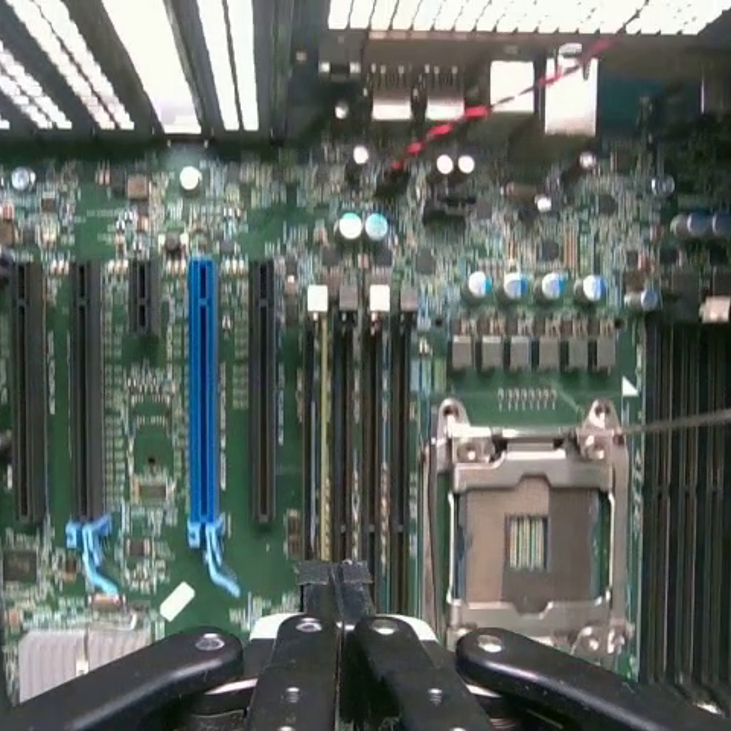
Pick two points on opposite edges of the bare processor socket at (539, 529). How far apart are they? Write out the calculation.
Real size ≈ 6.8 cm
Endpoints: (448, 531), (628, 528)
Size in the image = √((628 − 448)² + (531 − 528)²) = 180 px
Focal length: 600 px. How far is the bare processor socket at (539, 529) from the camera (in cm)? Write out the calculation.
Depth = focal length × real size / size in the image = 600 × 6.8 / 180 = 22.7 cm
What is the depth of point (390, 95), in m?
0.20
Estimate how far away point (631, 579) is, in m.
0.22
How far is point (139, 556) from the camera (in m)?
0.21
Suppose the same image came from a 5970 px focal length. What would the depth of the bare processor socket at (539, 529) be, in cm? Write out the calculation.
Depth = focal length × real size / size in the image = 5970 × 6.8 / 180 = 225.5 cm
